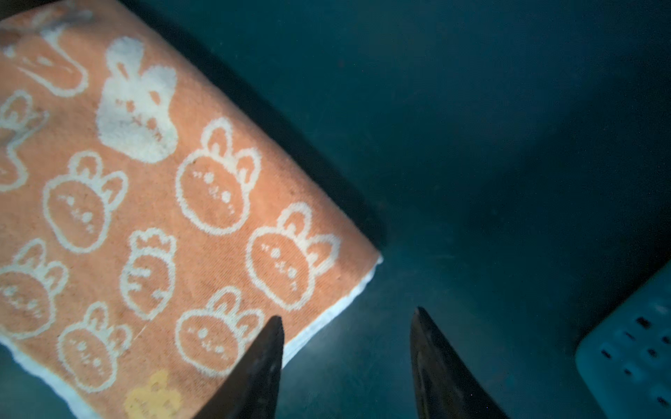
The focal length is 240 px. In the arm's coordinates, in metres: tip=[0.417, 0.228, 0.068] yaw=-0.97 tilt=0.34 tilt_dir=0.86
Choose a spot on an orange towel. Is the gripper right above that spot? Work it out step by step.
Orange towel: at (171, 234)
Going straight down, the gripper lands at: (341, 278)
Offset right in the image ≈ -0.105 m
Offset up in the image ≈ 0.021 m
Image right, in the arm's axes = (cos(yaw), sin(yaw)) = (cos(-0.97), sin(-0.97)) = (0.565, -0.825)
Image up, in the arm's axes = (-sin(yaw), cos(yaw)) = (0.825, 0.565)
Move = offset right * image right + offset up * image up = -0.105 * (0.565, -0.825) + 0.021 * (0.825, 0.565) = (-0.042, 0.098) m
Target = tip + move = (0.417, 0.228) + (-0.042, 0.098) = (0.375, 0.326) m
Length of the move = sqrt((-0.042)^2 + 0.098^2) = 0.107 m
Lined up (within 0.02 m)? 0.107 >= 0.02, so no
